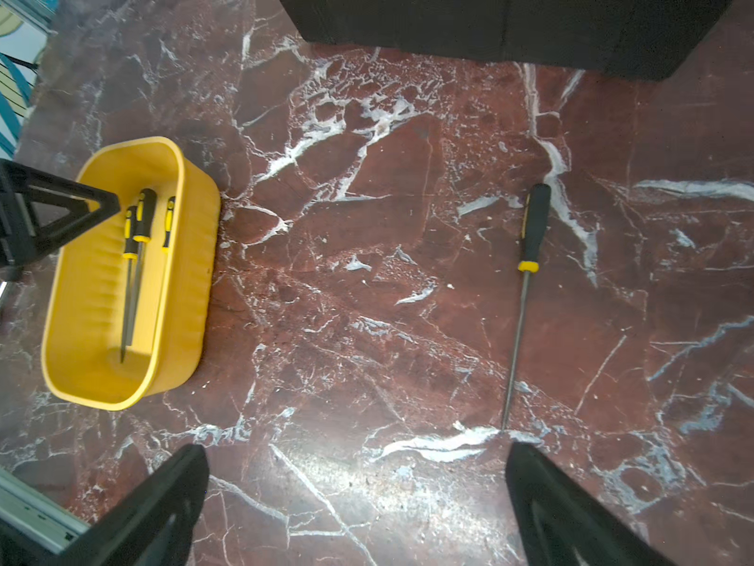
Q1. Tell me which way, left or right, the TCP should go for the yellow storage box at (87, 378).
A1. Left, no doubt.

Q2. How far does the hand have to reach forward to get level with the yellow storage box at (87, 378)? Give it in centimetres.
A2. Approximately 19.4 cm.

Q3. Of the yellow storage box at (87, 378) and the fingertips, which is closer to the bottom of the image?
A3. The fingertips are closer to the bottom edge than the yellow storage box at (87, 378).

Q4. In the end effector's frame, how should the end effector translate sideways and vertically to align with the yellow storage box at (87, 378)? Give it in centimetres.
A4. Move 28.8 cm to the left and 15.2 cm down.

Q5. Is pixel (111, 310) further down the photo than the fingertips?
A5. No.

